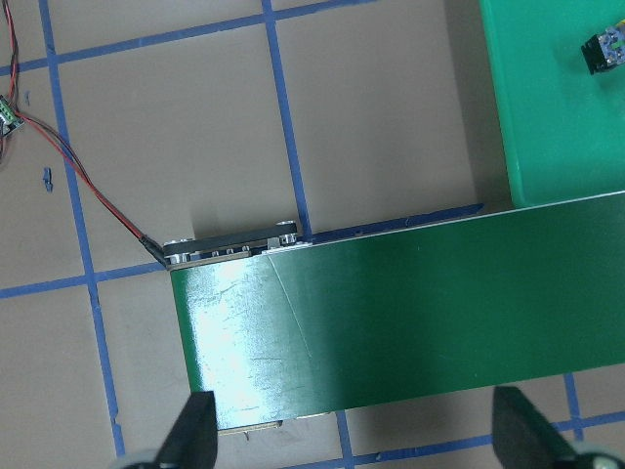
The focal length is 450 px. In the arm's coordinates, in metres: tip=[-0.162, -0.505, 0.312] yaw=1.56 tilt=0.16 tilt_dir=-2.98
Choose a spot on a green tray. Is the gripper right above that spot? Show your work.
Green tray: at (561, 111)
Where the gripper would land: (339, 311)
Offset right in the image ≈ 0.236 m
Offset up in the image ≈ 0.195 m
Image right, in the arm's axes = (cos(yaw), sin(yaw)) = (cos(1.56), sin(1.56)) = (0.011, 1.000)
Image up, in the arm's axes = (-sin(yaw), cos(yaw)) = (-1.000, 0.011)
Move = offset right * image right + offset up * image up = 0.236 * (0.011, 1.000) + 0.195 * (-1.000, 0.011) = (-0.192, 0.238) m
Target = tip + move = (-0.162, -0.505) + (-0.192, 0.238) = (-0.354, -0.267) m
Distance to move = sqrt((-0.192)^2 + 0.238^2) = 0.306 m
Lined up (within 0.02 m)? 0.306 >= 0.02, so no
